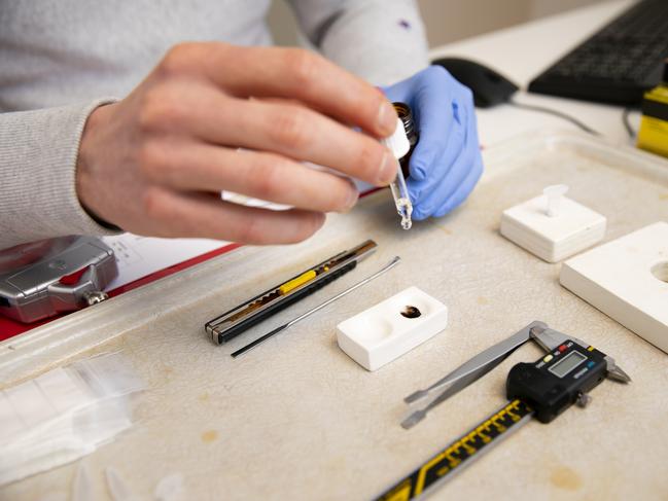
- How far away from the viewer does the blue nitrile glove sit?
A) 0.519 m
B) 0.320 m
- A)
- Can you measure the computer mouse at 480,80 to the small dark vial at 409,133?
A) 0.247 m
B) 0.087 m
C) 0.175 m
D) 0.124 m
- A)
